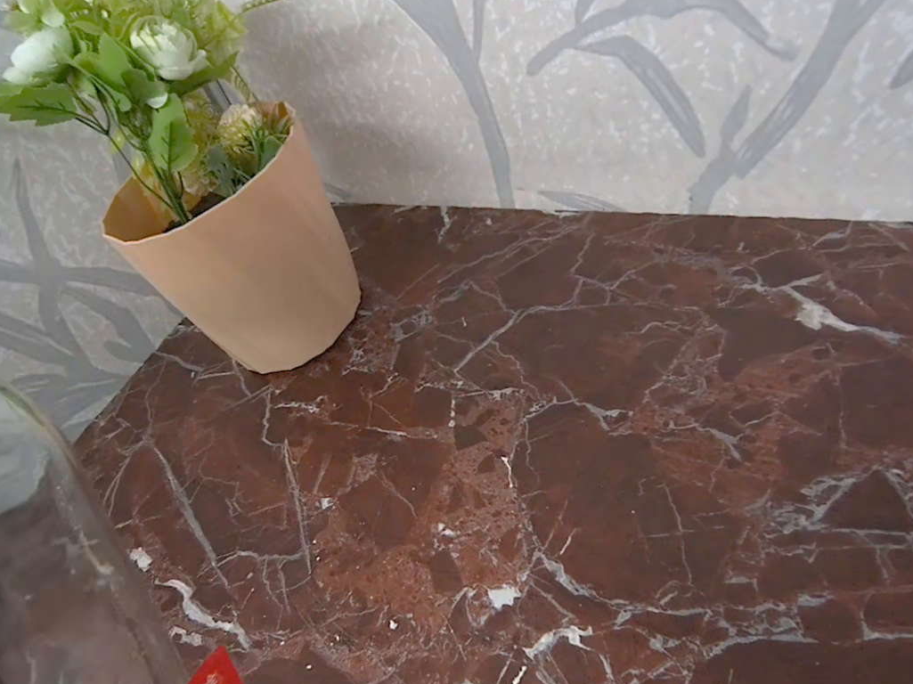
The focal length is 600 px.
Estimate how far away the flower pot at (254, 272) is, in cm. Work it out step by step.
True size ≈ 16.9 cm
Edge pixels: (161, 293), (338, 225)
Size in the image = √((338 - 161)² + (293 - 225)²) = 190 px
Depth = focal length · true size / size in the image = 600 · 16.9 / 190 = 53.4 cm
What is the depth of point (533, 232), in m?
0.619
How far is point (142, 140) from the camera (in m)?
0.527
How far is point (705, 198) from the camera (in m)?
0.556
